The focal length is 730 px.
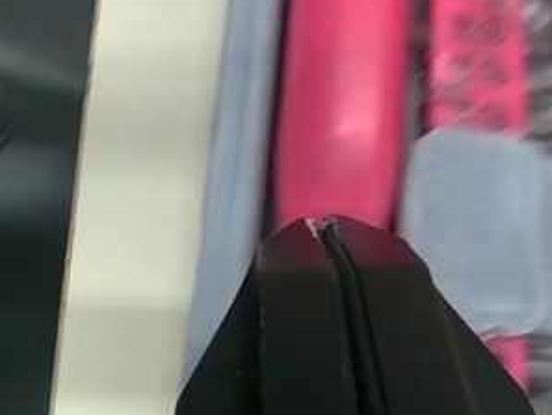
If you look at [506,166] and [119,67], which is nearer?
[506,166]

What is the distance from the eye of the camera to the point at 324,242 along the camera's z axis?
0.090 metres

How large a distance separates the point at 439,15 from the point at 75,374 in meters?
0.091

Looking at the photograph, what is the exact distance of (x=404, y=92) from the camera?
126mm

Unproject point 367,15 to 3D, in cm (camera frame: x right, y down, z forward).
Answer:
(1.6, -3.3, 12.4)

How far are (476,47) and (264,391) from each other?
3.33 inches

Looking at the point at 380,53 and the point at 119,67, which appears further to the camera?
the point at 119,67

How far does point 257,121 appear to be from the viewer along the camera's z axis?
123 millimetres

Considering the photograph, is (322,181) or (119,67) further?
(119,67)

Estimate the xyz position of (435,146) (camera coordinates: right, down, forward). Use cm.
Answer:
(2.6, -1.0, 11.9)

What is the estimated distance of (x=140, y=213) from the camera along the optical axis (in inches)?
5.39

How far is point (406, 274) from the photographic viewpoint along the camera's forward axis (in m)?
0.074

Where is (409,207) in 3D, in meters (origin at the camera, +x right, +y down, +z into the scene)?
(0.021, 0.000, 0.117)

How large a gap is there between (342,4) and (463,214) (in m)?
0.041

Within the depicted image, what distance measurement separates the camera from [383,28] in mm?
124

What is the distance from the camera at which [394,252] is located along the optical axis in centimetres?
8.0

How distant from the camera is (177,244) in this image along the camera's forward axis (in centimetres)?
13.4

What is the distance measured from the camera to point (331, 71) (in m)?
0.121

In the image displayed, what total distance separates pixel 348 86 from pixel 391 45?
1.2 centimetres
